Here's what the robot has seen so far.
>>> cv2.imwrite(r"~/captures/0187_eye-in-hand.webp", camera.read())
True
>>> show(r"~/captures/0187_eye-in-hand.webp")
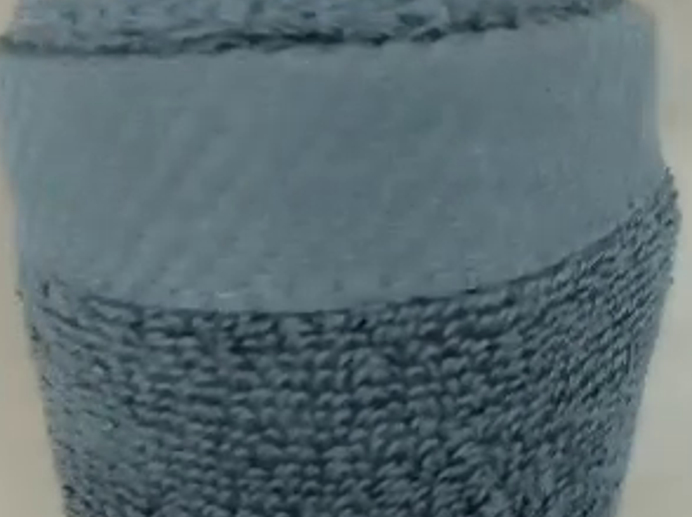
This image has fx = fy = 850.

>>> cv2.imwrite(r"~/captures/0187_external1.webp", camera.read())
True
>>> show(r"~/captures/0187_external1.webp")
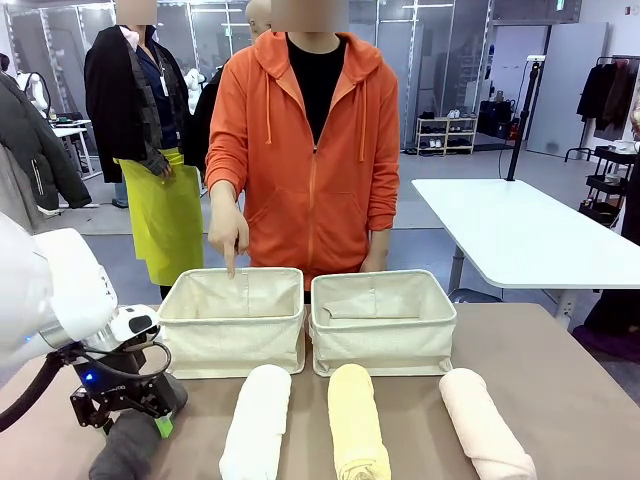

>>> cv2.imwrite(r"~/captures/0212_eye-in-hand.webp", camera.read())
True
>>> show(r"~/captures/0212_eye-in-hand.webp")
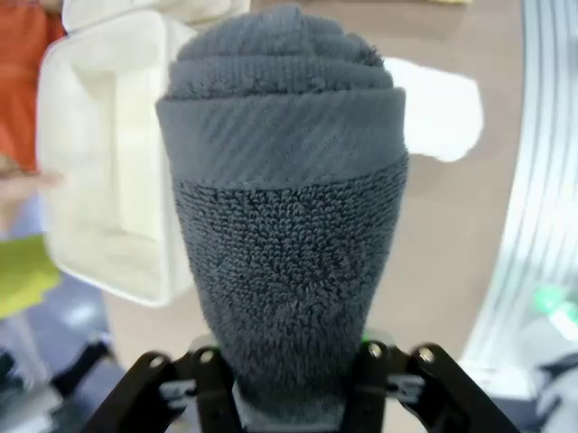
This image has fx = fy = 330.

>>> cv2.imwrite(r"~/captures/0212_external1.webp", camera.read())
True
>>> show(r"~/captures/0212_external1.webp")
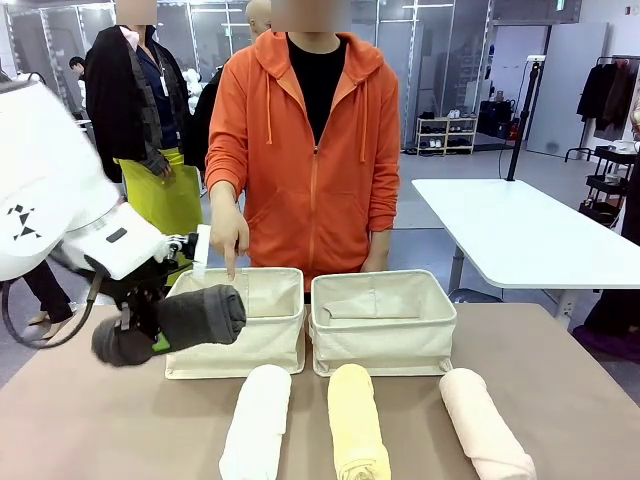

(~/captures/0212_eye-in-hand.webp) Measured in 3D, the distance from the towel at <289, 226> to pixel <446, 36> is 332 millimeters.
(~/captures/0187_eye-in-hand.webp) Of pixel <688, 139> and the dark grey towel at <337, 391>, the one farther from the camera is pixel <688, 139>.
